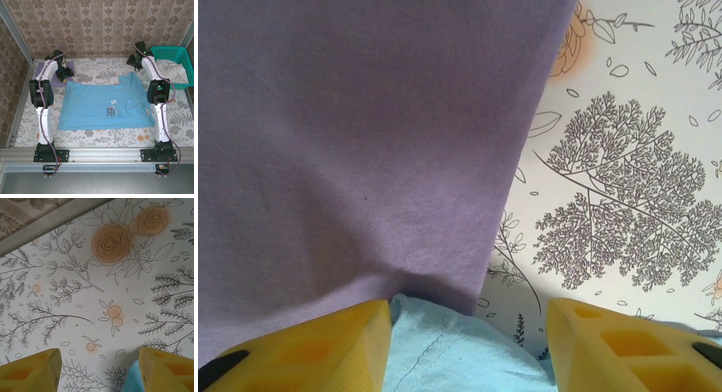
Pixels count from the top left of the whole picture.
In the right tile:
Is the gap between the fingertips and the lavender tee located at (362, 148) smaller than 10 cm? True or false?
true
